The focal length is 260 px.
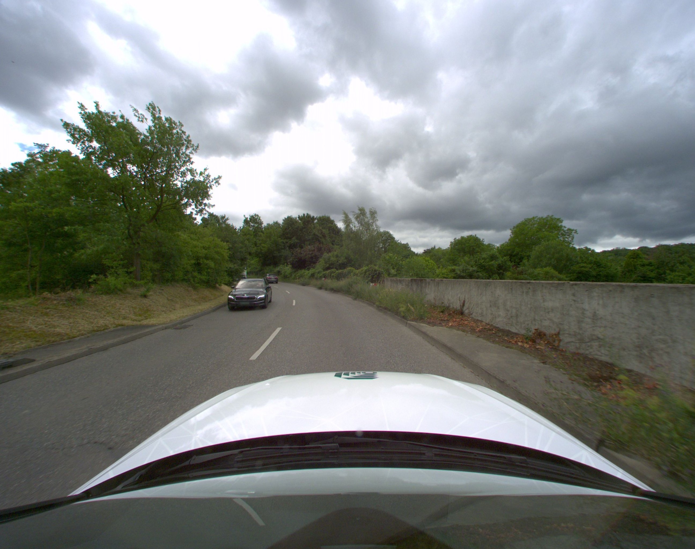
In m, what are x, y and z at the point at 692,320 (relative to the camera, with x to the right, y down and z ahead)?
(3.66, 0.50, 2.80)

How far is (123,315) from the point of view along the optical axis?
8.82 meters

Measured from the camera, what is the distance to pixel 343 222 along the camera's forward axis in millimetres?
37906

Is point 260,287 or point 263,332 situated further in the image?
point 260,287

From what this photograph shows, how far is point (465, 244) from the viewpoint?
2964 inches

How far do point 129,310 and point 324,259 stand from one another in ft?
84.2

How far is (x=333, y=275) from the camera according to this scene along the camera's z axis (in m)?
28.2

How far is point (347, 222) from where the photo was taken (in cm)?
3825

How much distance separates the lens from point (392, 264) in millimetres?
41930

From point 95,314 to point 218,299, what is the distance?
8643 millimetres

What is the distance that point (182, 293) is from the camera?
14224mm

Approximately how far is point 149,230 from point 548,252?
5517 cm

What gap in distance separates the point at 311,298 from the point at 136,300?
9578mm

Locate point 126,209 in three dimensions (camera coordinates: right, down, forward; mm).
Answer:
(-9283, -2563, 10705)

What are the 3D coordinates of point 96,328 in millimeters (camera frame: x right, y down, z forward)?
(-7272, 1554, 7390)

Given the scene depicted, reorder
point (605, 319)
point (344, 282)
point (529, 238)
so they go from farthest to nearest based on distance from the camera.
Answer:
point (529, 238) → point (344, 282) → point (605, 319)

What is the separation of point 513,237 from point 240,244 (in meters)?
61.7

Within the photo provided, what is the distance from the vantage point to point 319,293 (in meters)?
22.6

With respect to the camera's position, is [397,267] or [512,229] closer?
[397,267]

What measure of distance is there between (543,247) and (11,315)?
58.0m

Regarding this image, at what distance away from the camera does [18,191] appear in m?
6.86

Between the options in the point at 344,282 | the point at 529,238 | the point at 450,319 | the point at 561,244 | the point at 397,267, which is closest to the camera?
the point at 450,319
